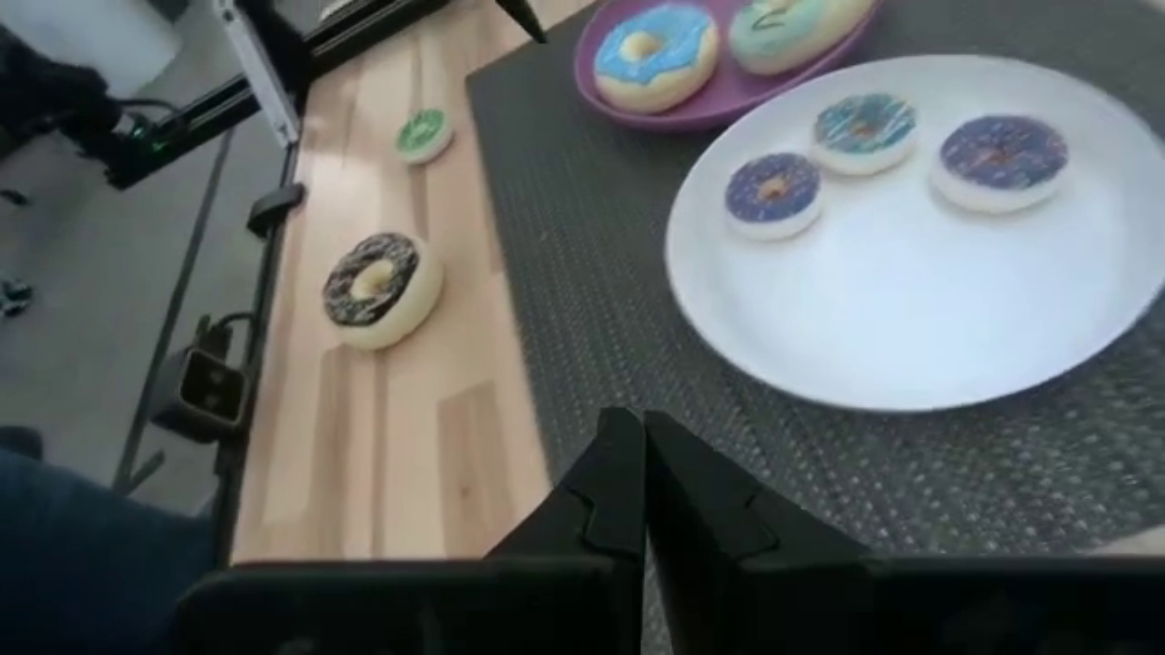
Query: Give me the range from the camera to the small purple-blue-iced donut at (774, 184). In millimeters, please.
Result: 296 millimeters
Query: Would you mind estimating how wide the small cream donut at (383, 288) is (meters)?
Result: 0.072 meters
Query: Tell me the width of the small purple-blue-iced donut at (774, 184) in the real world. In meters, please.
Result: 0.046 meters
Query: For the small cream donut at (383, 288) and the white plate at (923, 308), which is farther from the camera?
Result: The small cream donut
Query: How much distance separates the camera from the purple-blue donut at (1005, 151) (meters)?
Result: 0.254 meters
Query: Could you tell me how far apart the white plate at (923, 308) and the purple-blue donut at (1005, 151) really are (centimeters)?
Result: 7.8 centimeters
